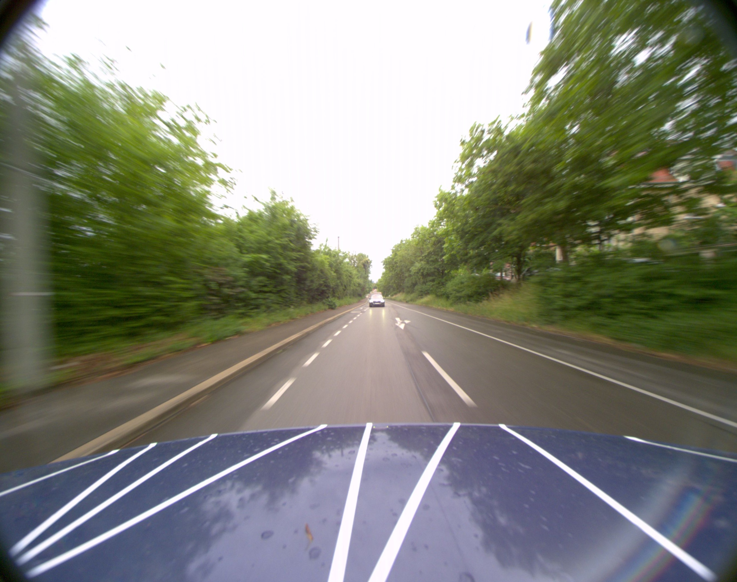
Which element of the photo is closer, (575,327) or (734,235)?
(575,327)

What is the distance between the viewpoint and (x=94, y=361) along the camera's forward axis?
4.72m

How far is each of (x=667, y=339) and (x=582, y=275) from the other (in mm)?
3676

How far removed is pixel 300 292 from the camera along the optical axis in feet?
54.5

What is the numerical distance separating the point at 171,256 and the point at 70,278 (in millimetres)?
2196

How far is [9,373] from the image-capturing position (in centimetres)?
331

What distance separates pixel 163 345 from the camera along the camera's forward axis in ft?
20.7

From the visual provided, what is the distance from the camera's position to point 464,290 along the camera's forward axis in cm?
2303

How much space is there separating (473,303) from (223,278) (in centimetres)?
1731

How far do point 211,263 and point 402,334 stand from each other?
774 centimetres

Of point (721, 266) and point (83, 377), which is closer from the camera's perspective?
point (83, 377)

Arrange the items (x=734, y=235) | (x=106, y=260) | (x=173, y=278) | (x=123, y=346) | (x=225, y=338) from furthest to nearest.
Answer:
(x=734, y=235) → (x=225, y=338) → (x=173, y=278) → (x=123, y=346) → (x=106, y=260)

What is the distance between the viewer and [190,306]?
7491 millimetres

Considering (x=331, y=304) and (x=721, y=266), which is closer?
(x=721, y=266)

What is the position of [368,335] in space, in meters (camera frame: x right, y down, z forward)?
(-0.07, 1.60, 10.07)

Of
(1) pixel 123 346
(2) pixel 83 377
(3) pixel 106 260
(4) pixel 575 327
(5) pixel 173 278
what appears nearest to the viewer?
(2) pixel 83 377

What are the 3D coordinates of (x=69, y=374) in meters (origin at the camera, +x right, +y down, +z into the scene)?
(-4.92, 1.32, 4.24)

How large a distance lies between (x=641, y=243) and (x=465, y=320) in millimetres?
8538

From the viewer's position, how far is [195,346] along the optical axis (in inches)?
270

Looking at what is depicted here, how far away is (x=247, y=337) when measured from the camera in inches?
350

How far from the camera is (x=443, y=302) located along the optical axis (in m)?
28.4

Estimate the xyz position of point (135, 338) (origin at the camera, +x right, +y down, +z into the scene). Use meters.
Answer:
(-5.18, 0.99, 5.72)

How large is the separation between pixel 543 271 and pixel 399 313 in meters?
11.1
